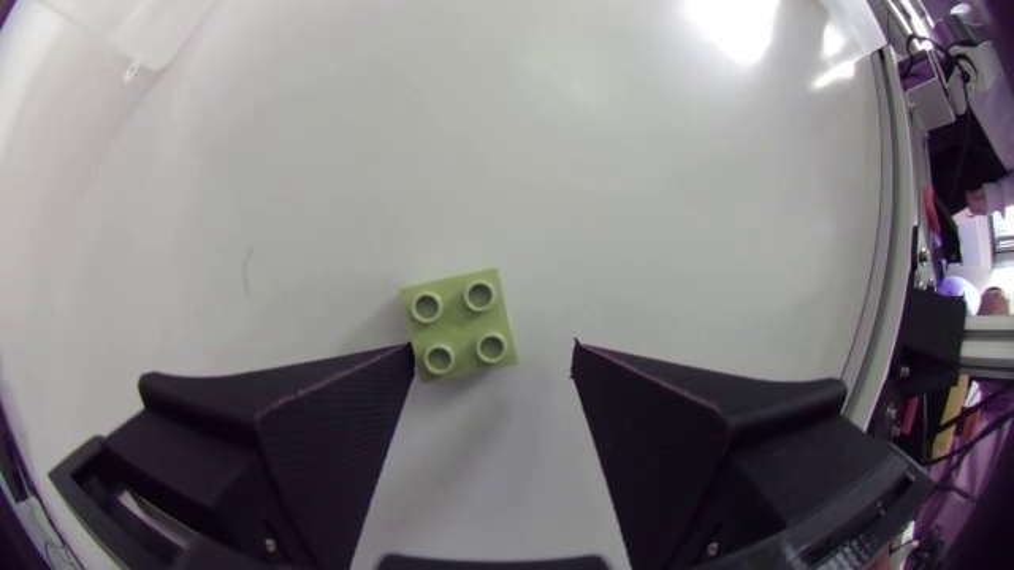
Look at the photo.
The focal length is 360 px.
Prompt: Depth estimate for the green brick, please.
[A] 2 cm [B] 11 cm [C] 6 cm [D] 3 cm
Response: B

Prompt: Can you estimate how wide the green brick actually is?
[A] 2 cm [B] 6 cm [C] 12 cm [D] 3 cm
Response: D

